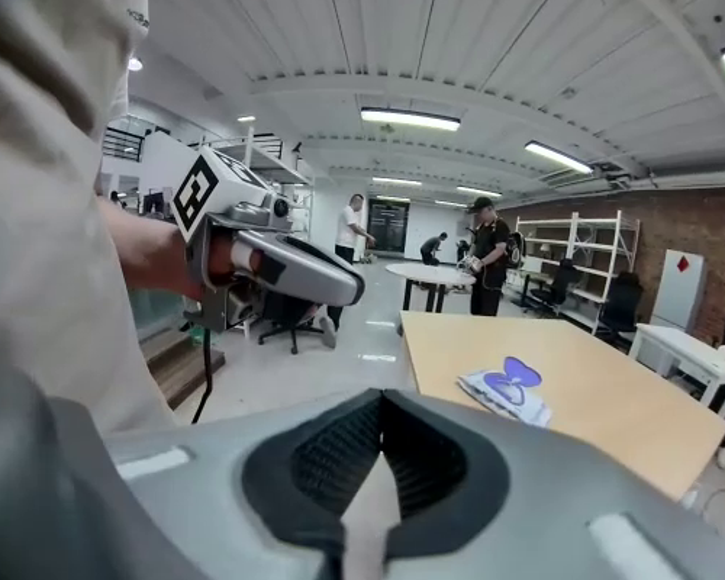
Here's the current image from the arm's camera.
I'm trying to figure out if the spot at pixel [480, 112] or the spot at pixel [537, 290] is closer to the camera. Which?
The spot at pixel [480, 112].
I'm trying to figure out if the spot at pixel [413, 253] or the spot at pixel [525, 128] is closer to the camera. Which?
The spot at pixel [525, 128].
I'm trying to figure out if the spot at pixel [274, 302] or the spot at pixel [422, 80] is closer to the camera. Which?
The spot at pixel [274, 302].
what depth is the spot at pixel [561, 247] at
3.49 m.
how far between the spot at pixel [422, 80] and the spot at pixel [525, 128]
1.71 m.
